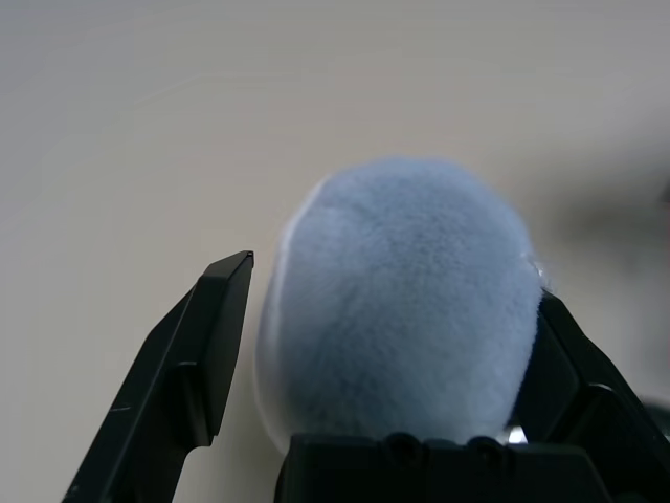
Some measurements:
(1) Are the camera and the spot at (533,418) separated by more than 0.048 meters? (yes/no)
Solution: Yes.
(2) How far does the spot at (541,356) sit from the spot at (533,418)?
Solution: About 0.015 meters, straight-line.
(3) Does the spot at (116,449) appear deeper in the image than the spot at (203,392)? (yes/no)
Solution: No.
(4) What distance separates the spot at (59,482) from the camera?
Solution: Roughly 0.189 meters from the viewpoint.
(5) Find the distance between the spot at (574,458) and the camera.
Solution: About 0.060 meters.
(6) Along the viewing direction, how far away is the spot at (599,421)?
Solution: I'd say 0.080 meters.
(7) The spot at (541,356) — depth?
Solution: Looks like 0.096 meters.
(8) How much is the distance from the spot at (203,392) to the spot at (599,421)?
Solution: About 0.079 meters apart.
